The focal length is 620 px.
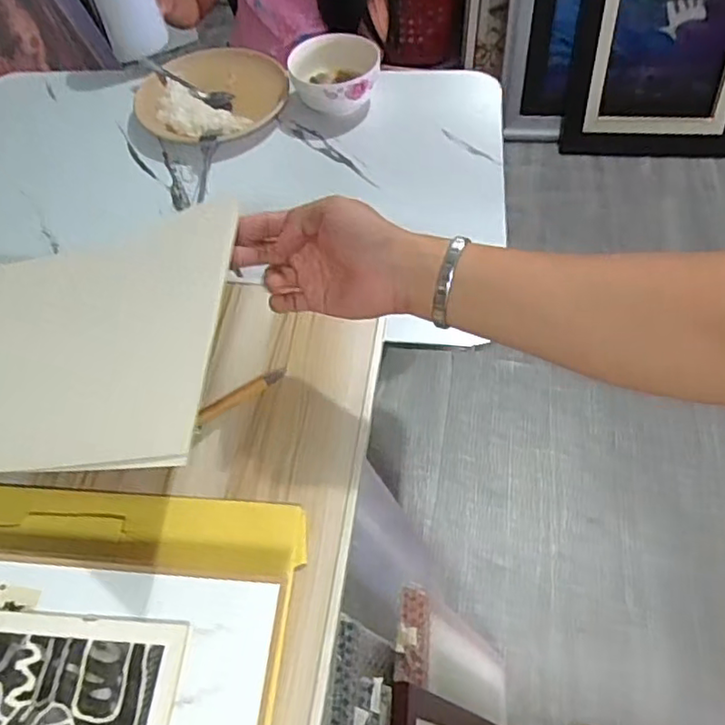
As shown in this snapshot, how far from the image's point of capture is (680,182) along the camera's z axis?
178.4 cm

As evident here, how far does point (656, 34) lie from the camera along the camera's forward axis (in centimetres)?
163.4

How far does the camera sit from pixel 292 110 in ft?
2.876

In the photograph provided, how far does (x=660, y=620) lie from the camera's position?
1112mm

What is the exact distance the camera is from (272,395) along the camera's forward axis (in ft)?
1.711

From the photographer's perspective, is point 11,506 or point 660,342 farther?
point 11,506

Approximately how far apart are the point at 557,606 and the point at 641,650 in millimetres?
154

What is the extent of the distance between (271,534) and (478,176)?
0.572 metres

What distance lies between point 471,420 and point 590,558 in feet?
1.158

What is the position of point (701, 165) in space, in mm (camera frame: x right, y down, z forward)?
(970, -562, 1775)

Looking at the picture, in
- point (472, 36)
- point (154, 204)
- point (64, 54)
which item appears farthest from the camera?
point (472, 36)

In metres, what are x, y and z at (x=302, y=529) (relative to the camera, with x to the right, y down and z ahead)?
(-0.045, 0.123, 0.459)

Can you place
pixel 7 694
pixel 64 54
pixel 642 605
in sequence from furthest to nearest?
1. pixel 64 54
2. pixel 642 605
3. pixel 7 694

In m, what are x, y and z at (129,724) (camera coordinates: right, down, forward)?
(-0.136, 0.212, 0.363)

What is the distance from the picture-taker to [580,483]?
1.250 m

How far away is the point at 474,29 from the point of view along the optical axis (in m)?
1.899

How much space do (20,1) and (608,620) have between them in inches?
75.15

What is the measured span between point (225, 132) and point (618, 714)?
3.598 feet

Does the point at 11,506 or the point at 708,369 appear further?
the point at 11,506

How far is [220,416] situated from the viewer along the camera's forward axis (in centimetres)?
51.2

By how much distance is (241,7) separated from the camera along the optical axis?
1.094 metres

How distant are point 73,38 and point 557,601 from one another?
1.826 m

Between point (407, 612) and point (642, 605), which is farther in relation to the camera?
point (642, 605)
